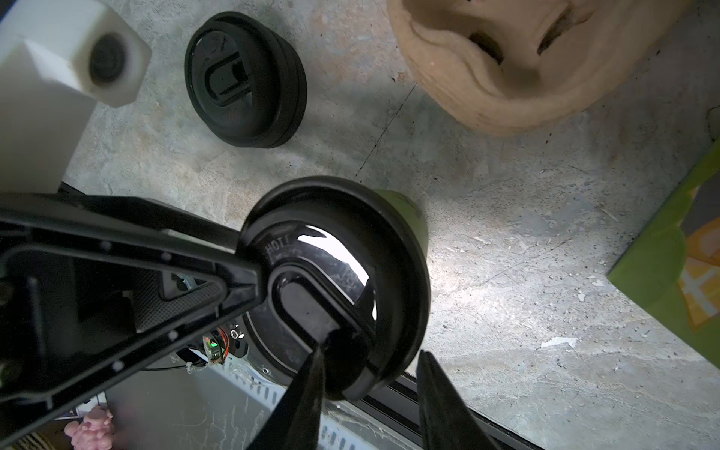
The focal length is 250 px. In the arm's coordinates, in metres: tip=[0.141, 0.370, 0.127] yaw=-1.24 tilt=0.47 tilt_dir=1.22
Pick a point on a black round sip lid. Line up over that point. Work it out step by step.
Black round sip lid: pixel (246, 83)
Spot straight below the gripper: (367, 366)
Error right in the image ≈ -0.121 m
Error up in the image ≈ 0.125 m
Image right, in the arm's axes = (cos(yaw), sin(yaw)) = (cos(-1.24), sin(-1.24)) = (0.325, -0.946)
Image up, in the arm's axes = (-sin(yaw), cos(yaw)) = (0.946, 0.325)
Move = error right · image right + error up · image up = -0.121 · (0.325, -0.946) + 0.125 · (0.946, 0.325) = (0.079, 0.155) m
Goal = tip + move = (0.141, 0.370) + (0.079, 0.155) = (0.220, 0.525) m
Length of the move = √(0.079² + 0.155²) = 0.174 m
Lined up before moving (within 0.02 m)? 0.174 ≥ 0.02, so no
